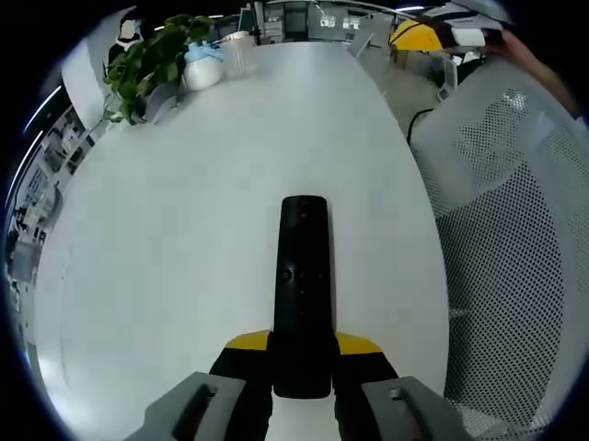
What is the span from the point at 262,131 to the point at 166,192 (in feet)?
0.486

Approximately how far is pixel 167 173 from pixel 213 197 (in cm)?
10.6

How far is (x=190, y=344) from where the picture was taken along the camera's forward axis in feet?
0.396

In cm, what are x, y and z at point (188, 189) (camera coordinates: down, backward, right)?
(-5.1, -19.1, -13.3)

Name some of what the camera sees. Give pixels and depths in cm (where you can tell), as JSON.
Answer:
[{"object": "black remote control", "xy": [303, 276], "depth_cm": 11.8}, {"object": "white table", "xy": [184, 257], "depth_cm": 15.5}, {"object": "white mesh chair", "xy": [502, 230]}]

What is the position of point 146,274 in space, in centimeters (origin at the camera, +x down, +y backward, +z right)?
(4.1, -14.7, -16.1)

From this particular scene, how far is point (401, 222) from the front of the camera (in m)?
0.163

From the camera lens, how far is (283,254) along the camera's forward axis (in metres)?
0.125

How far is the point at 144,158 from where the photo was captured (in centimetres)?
23.6

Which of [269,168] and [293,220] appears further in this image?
[269,168]

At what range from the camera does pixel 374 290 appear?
0.138 metres

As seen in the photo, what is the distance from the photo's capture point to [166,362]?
0.364ft

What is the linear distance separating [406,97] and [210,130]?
2186 mm

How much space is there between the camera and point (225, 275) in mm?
148

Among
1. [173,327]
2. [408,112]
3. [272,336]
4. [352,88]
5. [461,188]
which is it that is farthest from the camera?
[408,112]

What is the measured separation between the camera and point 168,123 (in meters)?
0.284

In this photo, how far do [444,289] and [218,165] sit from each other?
0.267m

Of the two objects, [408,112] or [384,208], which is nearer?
[384,208]
